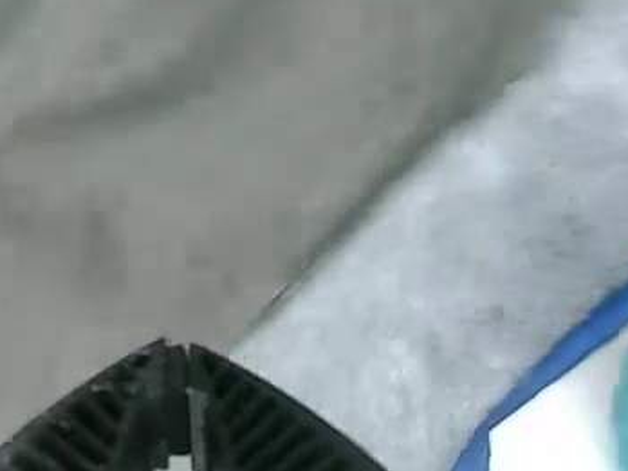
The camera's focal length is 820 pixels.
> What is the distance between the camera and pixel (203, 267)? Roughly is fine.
224 millimetres
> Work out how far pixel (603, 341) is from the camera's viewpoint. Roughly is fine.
219 millimetres
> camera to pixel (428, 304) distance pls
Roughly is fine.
234 millimetres
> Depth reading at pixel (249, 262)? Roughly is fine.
225 millimetres
